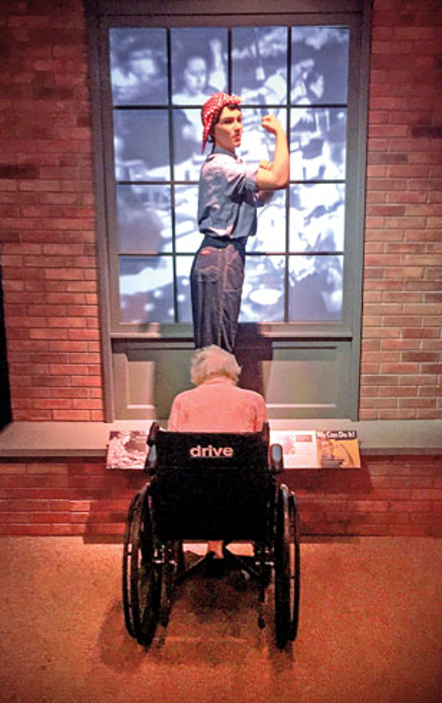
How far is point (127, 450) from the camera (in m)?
3.357
